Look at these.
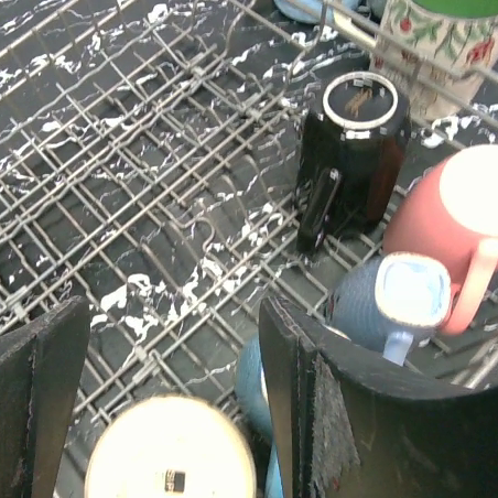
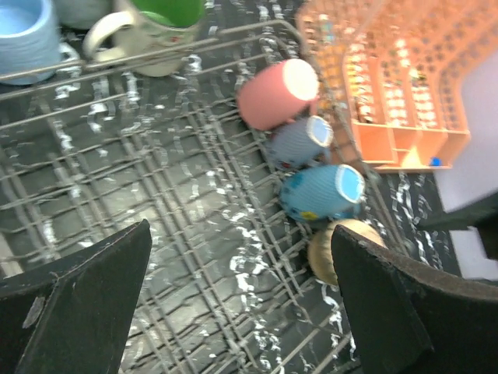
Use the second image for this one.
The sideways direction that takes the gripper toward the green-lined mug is left.
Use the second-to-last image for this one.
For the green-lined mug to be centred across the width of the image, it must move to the left.
